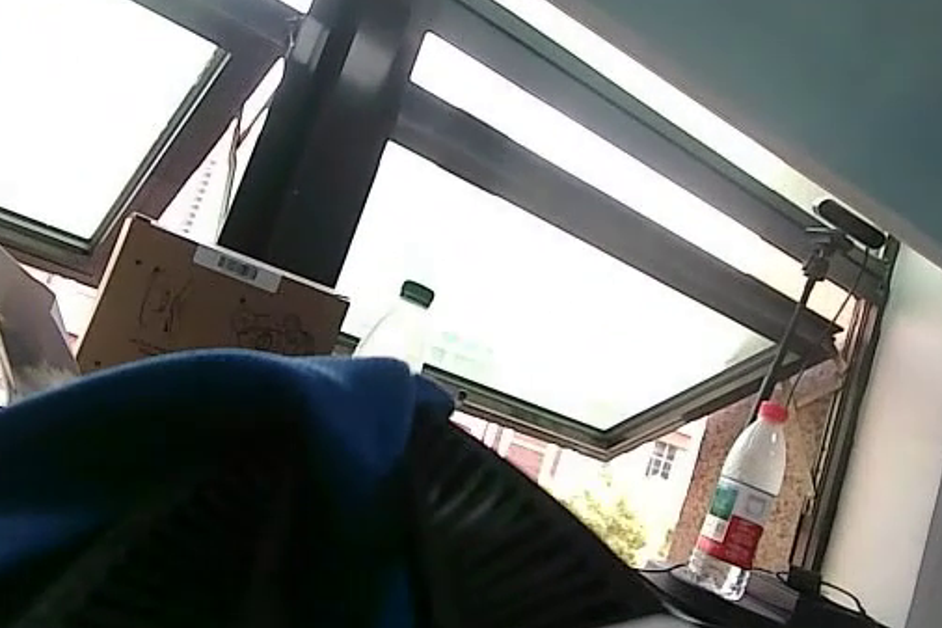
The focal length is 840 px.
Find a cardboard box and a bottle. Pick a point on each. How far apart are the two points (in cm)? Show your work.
Cardboard box: at (174, 291), depth ~ 70.6 cm
Bottle: at (753, 468), depth ~ 98.1 cm
Gap across the image ~ 63.5 cm
Depth gap = 98.1 - 70.6 = 27.5 cm
Total distance = sqrt(gap across the image**2 + depth gap**2) = sqrt(63.5**2 + 27.5**2) = 69.2 cm
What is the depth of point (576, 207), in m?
1.16
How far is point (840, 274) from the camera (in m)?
1.27
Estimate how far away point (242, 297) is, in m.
0.73
